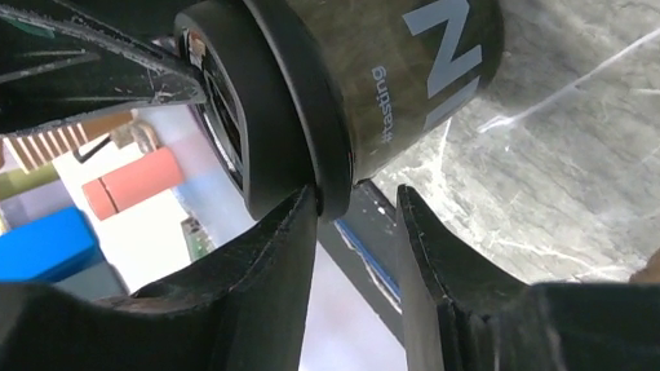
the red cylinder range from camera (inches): 29.0
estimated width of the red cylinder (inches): 2.2
